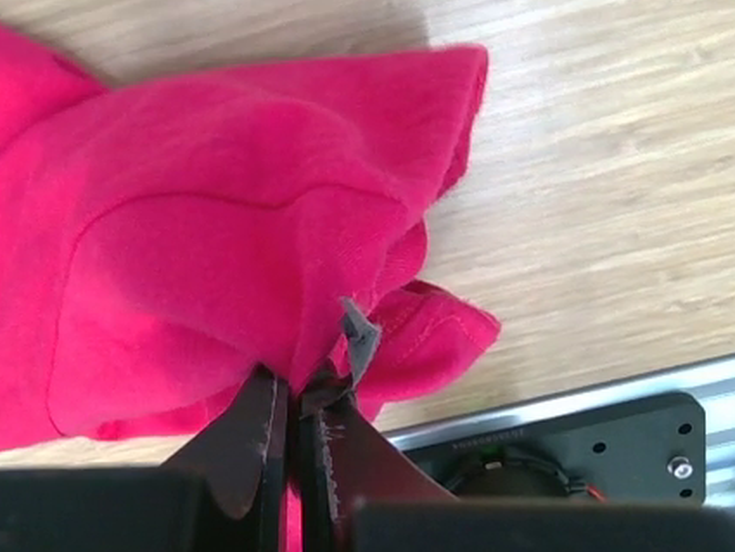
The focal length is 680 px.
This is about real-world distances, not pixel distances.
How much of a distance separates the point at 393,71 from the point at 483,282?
105mm

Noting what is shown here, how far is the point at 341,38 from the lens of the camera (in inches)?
9.84

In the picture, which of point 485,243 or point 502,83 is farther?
point 485,243

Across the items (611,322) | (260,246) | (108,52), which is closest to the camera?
(260,246)

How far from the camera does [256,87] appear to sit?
0.751ft

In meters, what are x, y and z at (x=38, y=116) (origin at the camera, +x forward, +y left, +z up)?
(0.238, 0.120, 0.058)

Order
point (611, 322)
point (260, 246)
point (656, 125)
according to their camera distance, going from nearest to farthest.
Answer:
point (260, 246)
point (656, 125)
point (611, 322)

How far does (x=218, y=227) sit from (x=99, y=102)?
3.28 inches

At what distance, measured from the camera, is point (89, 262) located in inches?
8.00

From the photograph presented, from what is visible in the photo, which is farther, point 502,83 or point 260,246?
point 502,83

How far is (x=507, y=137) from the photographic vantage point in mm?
271

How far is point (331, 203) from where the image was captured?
7.00 inches

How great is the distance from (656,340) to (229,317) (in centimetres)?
22.4

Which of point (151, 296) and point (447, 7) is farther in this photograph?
point (447, 7)

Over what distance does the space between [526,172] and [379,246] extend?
13.2cm

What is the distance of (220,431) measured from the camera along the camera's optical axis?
3.88 inches

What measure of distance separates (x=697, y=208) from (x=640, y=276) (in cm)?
3.5

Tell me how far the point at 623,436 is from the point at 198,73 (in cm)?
24.9

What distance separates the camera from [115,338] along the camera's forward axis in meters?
0.211

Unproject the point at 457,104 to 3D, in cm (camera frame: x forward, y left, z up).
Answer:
(21.9, -2.8, 5.4)

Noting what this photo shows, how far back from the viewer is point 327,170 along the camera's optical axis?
0.617 feet

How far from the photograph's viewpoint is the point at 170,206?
0.648 feet

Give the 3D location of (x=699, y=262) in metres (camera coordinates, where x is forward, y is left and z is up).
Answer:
(0.301, -0.141, 0.006)
